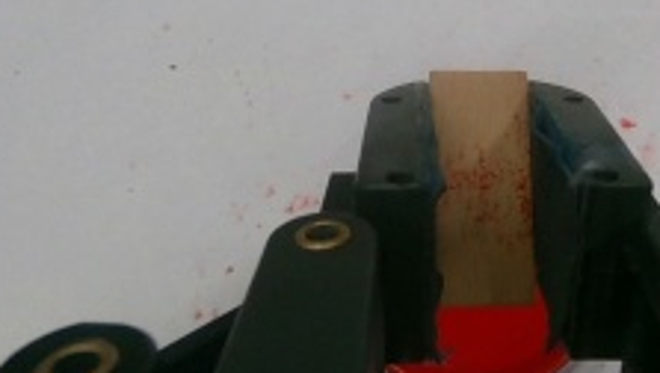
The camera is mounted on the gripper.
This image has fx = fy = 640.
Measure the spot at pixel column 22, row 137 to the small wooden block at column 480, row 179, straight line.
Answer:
187 mm
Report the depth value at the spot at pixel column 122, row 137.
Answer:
225 mm
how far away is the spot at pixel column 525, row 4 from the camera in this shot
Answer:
200 mm
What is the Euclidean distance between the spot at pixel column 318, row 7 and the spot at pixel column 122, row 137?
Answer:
77 mm
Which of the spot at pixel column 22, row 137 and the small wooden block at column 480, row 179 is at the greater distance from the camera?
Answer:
the spot at pixel column 22, row 137
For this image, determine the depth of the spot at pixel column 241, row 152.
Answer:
211 mm
